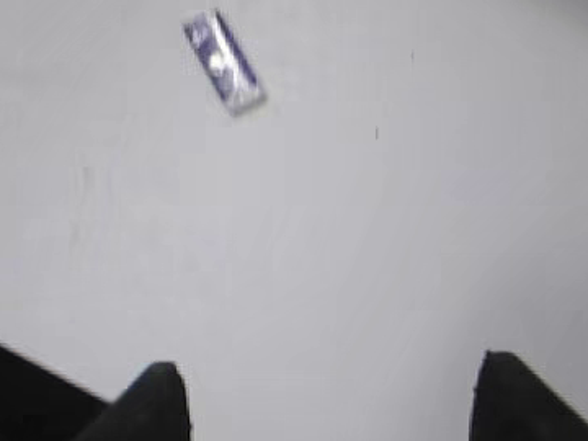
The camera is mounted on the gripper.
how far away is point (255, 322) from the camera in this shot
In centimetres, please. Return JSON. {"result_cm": 39.2}
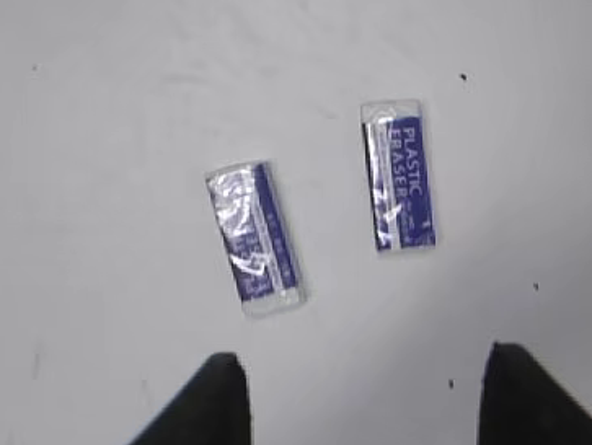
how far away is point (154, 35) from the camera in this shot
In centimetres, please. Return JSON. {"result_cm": 27.1}
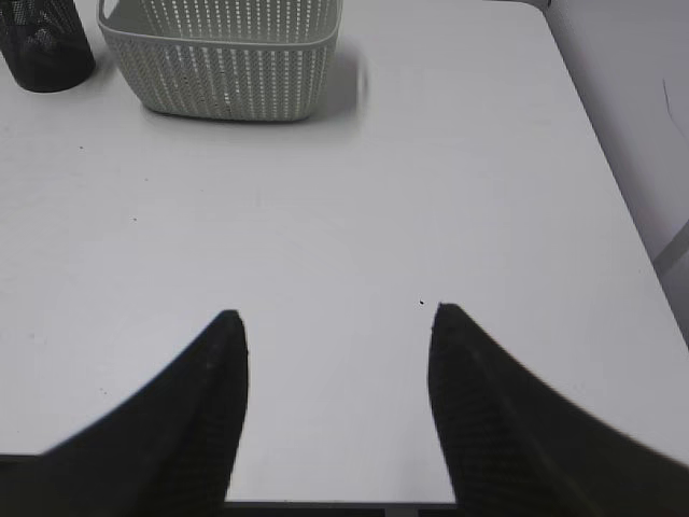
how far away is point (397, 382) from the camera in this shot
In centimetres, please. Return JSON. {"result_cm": 35.1}
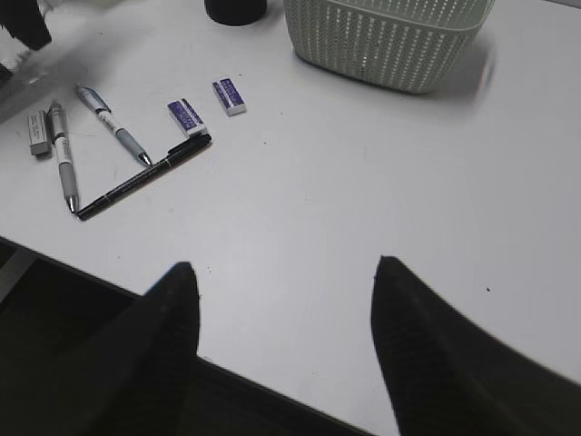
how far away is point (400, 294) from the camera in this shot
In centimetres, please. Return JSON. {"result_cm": 9.7}
